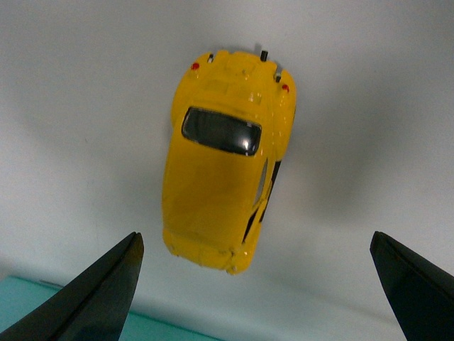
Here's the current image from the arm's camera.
fingertip distance (the beetle toy): 3.0 centimeters.
